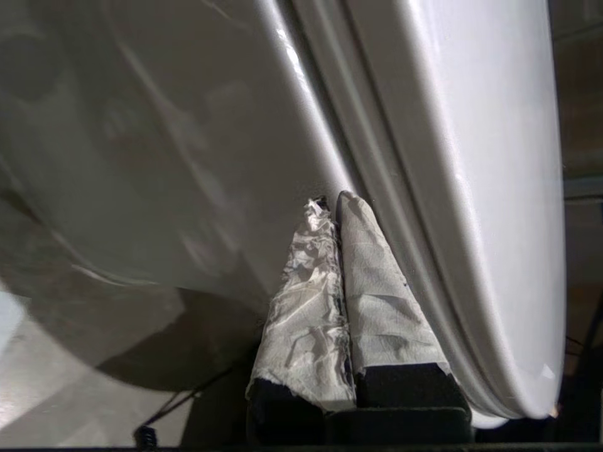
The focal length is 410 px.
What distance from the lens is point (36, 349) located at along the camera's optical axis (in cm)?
43.7

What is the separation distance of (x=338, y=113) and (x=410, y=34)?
3.9cm

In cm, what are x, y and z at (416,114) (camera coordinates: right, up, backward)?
(4.2, 4.1, -15.1)

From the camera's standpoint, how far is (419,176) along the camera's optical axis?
0.540 feet

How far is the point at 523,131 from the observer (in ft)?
0.87

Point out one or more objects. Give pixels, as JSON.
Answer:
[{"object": "bowl", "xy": [142, 157]}]

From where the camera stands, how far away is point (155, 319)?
1.847 feet

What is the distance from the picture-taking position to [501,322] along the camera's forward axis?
0.658ft

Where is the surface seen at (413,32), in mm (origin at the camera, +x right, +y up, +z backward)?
(37, 63, -134)

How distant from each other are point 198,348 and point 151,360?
73 mm

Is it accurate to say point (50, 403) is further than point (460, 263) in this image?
Yes

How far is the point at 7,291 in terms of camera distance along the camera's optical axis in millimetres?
417

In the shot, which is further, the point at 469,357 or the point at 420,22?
the point at 469,357

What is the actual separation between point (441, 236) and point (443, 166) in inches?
1.33

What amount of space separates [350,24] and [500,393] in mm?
223

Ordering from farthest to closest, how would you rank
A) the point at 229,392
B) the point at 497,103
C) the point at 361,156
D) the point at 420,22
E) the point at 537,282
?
1. the point at 229,392
2. the point at 537,282
3. the point at 497,103
4. the point at 361,156
5. the point at 420,22

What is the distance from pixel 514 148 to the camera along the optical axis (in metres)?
0.24

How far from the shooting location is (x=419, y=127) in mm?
153
